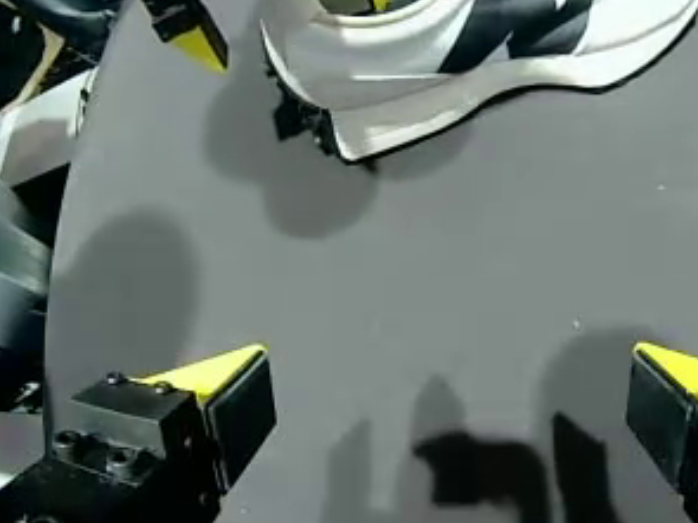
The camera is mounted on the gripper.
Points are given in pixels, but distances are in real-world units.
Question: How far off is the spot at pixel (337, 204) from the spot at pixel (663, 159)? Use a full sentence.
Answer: The segment joining the spot at pixel (663, 159) and the spot at pixel (337, 204) has a length of 7.3 inches.

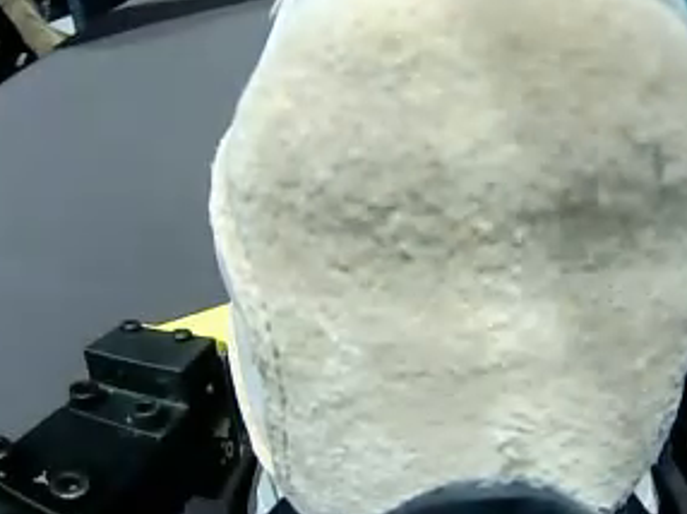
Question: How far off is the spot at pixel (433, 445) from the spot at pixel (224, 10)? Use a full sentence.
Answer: The segment joining the spot at pixel (224, 10) and the spot at pixel (433, 445) has a length of 18.1 inches.

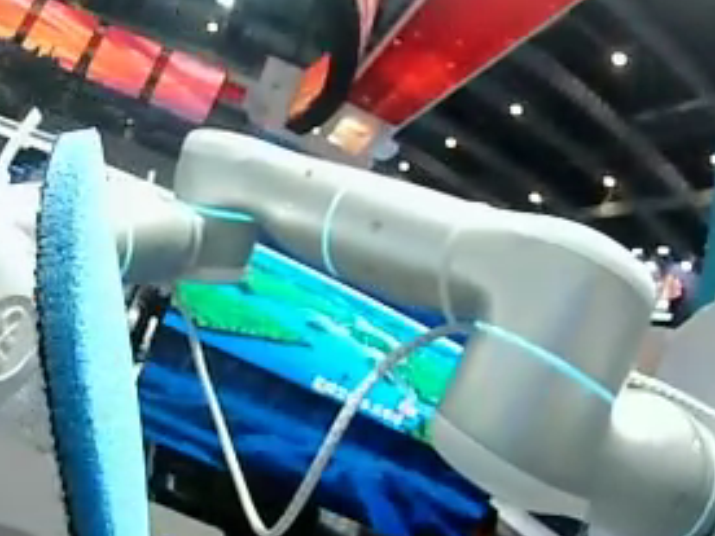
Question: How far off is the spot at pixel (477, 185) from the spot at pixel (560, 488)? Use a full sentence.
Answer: The segment joining the spot at pixel (560, 488) and the spot at pixel (477, 185) has a length of 304.4 inches.

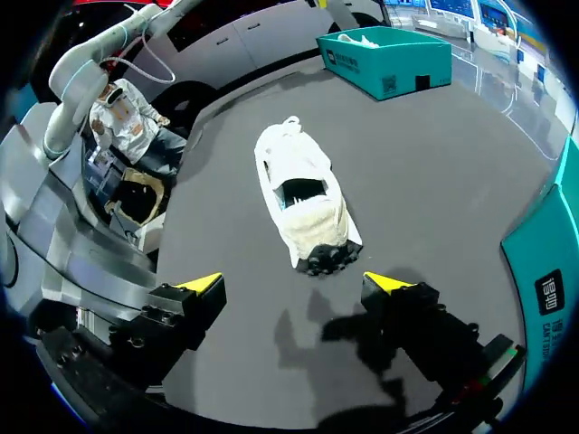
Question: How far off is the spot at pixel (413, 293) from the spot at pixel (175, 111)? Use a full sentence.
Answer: The segment joining the spot at pixel (175, 111) and the spot at pixel (413, 293) has a length of 113.9 inches.

